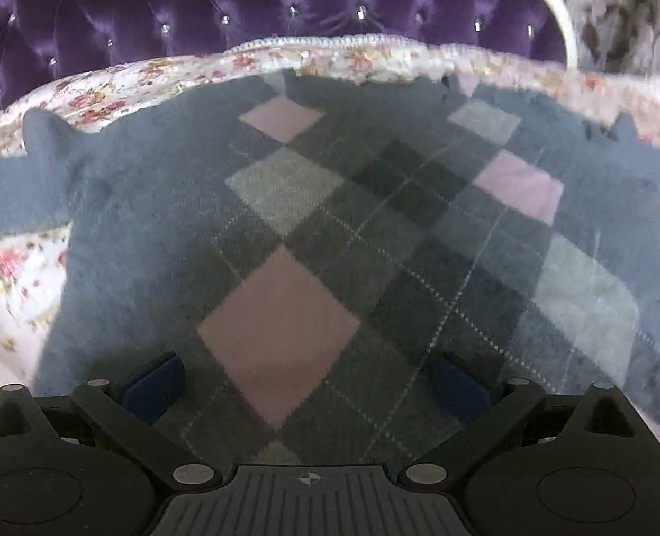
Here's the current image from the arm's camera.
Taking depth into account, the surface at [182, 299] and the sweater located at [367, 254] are 8.1 cm apart.
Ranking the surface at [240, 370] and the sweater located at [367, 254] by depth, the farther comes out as the sweater located at [367, 254].
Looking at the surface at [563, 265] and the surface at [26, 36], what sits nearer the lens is the surface at [563, 265].
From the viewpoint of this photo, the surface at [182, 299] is 15.5 cm away.
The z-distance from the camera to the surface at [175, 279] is 16.3 cm.
